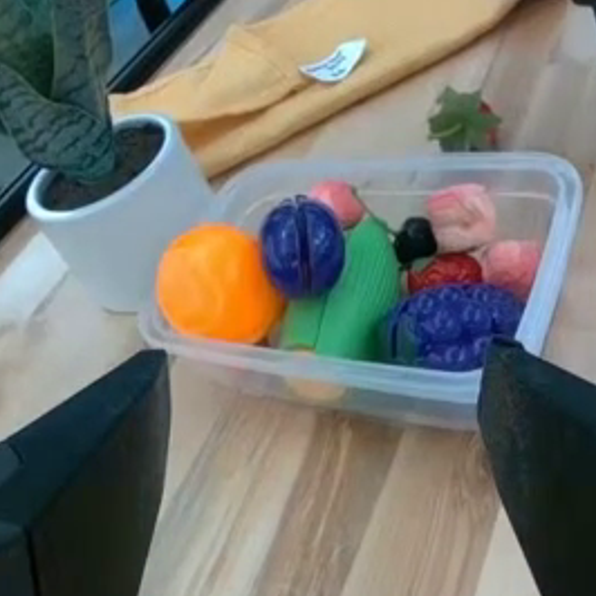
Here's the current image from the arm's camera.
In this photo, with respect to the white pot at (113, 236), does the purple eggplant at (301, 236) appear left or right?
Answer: Right
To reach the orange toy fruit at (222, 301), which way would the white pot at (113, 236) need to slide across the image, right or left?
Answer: Right
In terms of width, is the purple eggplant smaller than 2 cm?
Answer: No
